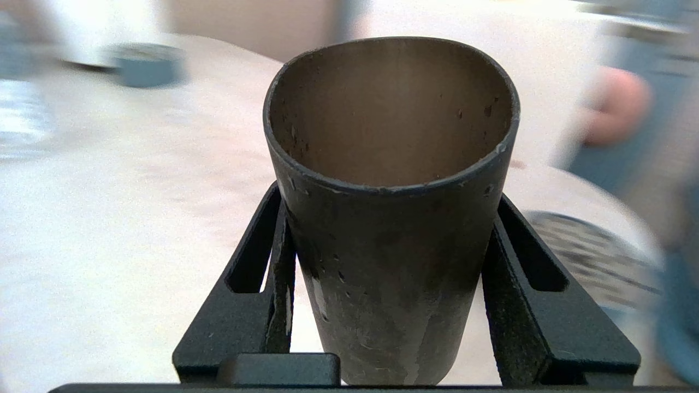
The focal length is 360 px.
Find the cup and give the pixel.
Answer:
(390, 235)

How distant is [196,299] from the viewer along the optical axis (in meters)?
0.325

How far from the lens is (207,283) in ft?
1.126

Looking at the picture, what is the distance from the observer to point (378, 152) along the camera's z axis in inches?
5.77

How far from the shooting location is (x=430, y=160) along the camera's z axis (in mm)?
135

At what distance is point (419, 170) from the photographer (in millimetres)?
142

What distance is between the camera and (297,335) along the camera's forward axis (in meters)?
0.285

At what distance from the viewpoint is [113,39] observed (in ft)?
2.364
